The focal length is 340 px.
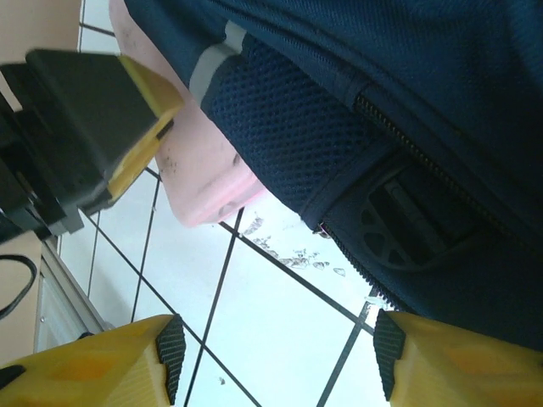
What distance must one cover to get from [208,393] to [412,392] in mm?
234

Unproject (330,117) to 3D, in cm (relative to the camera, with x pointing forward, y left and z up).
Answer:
(11.0, -1.9, 2.9)

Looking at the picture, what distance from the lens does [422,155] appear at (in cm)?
8.1

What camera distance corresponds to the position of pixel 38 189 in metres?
0.139

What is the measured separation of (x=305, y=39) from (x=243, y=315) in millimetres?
185

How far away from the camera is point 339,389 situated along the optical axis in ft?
0.602

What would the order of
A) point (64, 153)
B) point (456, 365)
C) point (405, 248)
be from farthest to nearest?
point (64, 153) > point (405, 248) > point (456, 365)

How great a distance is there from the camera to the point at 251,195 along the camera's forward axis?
210 mm

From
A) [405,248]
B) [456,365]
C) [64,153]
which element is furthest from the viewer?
[64,153]

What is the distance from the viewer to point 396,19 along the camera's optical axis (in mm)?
76

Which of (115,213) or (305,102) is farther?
(115,213)

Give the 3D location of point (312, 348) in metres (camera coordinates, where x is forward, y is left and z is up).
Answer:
(0.194, -0.024, -0.082)

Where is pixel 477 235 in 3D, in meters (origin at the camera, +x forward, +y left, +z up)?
(0.088, -0.055, -0.007)

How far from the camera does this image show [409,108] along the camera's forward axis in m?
0.078

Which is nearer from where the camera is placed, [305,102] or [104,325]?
[305,102]

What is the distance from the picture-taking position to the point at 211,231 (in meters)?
0.245

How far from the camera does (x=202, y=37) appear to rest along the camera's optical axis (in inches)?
5.48

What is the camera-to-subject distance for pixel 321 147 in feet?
0.371

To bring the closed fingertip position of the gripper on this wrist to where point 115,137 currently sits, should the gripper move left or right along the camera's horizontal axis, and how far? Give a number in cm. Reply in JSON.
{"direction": "left", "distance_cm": 7.1}

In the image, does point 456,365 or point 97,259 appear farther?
point 97,259

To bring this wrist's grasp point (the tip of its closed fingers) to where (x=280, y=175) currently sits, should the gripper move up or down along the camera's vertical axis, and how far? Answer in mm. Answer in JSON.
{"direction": "up", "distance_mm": 46}

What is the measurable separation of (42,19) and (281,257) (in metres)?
0.392

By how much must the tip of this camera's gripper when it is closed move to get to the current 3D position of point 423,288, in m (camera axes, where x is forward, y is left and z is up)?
(0.008, -0.044, 0.010)

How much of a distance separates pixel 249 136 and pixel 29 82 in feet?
0.323

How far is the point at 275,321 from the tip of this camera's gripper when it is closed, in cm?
12.4

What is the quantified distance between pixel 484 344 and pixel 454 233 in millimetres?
32
